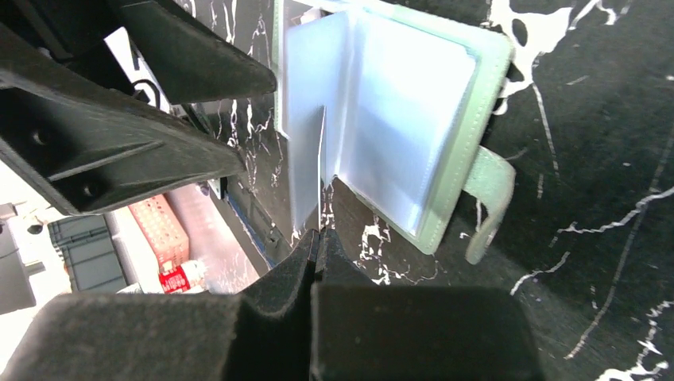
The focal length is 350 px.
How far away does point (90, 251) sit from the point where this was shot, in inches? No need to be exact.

94in

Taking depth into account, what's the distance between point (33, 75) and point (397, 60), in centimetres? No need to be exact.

14cm

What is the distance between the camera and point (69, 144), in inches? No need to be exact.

6in

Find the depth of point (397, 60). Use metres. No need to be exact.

0.15m

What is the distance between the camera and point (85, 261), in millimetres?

2341mm

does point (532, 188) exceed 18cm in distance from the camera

no

